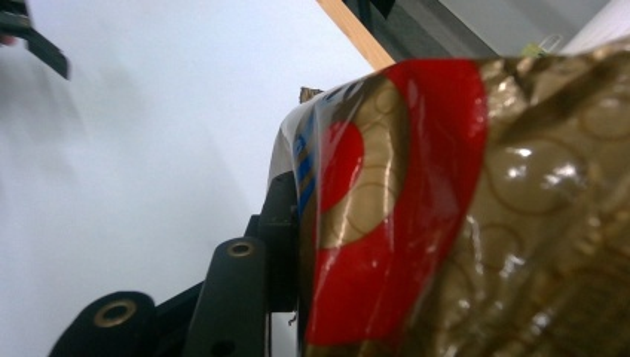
(1) Is it the case that point column 456, row 322 is closer to the camera than point column 89, row 277?
Solution: Yes.
(2) camera to point column 195, row 252 distance pls
I need it in inches. No need to be exact.
Solution: Its depth is about 12 in.
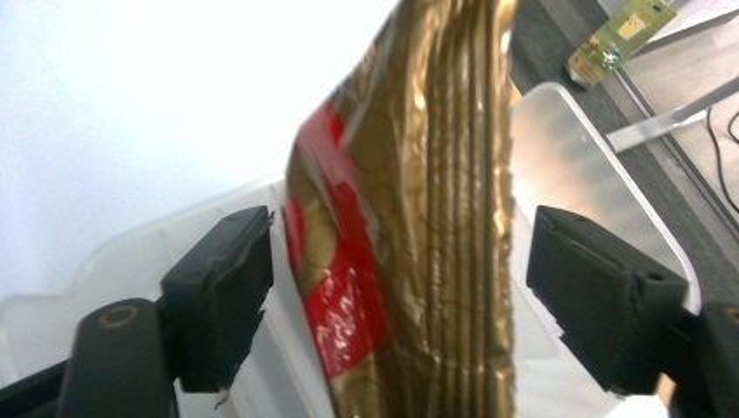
(3) Is it the case that point column 589, row 112 is closer to the camera than point column 161, row 80?
Solution: No.
(4) camera to point column 337, row 44 distance pls
I need it in inches. No need to be exact.
Solution: Its depth is about 11 in.
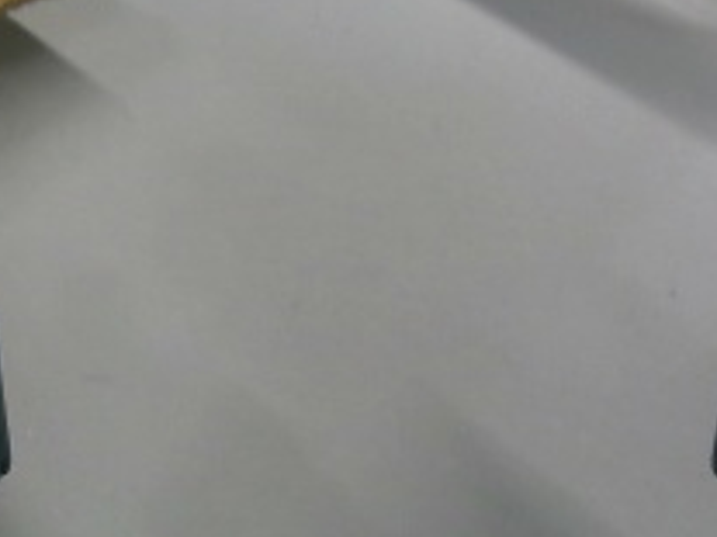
(5) Is it the case that point column 569, row 240 is closer to the camera than point column 213, row 348?
Solution: No.
(6) camera to point column 98, row 514 distance pls
I need it in inches. No need to be exact.
Solution: Its depth is about 5 in.
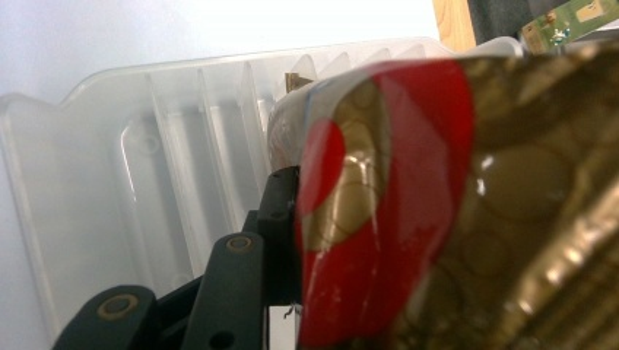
(7) Is it the case that point column 364, row 270 is closer to the camera than point column 135, row 59?
Solution: Yes.
(8) camera to point column 371, row 34 distance pls
I need it in inches. No need to be exact.
Solution: Its depth is about 10 in.
